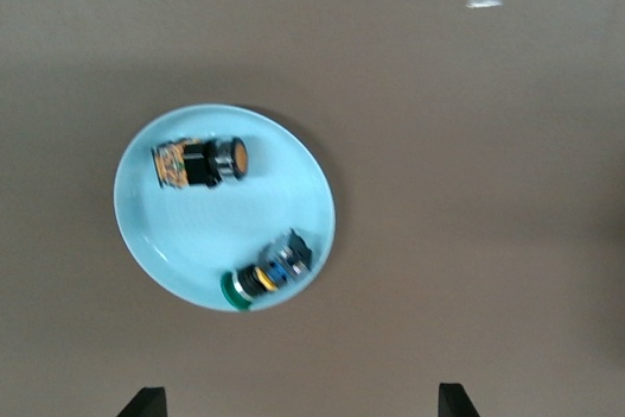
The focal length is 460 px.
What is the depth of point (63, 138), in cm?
38.3
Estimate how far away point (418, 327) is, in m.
0.441
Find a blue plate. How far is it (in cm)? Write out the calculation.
Pixel: (190, 235)
Endpoints: (115, 207), (333, 207)
Span in pixels = 333 − 115 = 218 px
True span ≈ 18.5 cm
Distance = focal length × true span / span in pixels = 460 × 18.5 / 218 = 39.0 cm
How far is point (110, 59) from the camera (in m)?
0.357
